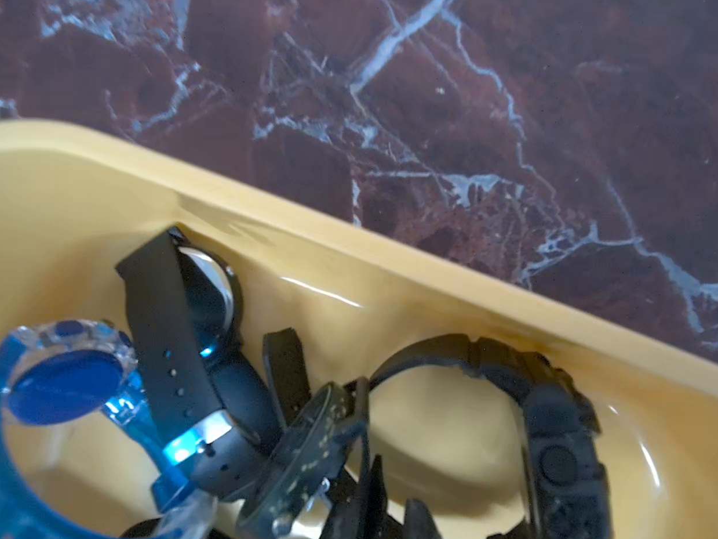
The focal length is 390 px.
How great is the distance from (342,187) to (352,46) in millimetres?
48

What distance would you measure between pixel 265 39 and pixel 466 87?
7.6cm

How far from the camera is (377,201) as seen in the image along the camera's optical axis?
146mm

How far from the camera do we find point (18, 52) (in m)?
0.160

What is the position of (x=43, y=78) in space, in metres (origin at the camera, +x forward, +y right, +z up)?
(0.159, -0.120, 0.067)

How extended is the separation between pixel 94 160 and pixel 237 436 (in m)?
0.072

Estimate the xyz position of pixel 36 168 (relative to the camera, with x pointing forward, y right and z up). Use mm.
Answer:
(94, -73, 21)

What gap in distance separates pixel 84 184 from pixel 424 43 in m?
0.117

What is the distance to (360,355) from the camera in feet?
0.458

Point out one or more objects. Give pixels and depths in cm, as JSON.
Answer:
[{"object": "chunky black rubber-strapped watch", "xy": [564, 473], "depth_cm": 8.6}]

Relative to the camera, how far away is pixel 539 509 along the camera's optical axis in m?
0.089

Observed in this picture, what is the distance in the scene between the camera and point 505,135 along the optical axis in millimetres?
143

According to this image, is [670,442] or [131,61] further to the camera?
[131,61]

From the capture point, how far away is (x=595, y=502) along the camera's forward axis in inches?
3.37

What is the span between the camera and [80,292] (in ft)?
0.471

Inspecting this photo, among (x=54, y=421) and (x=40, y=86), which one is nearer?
(x=54, y=421)

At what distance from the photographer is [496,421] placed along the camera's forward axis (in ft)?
0.442
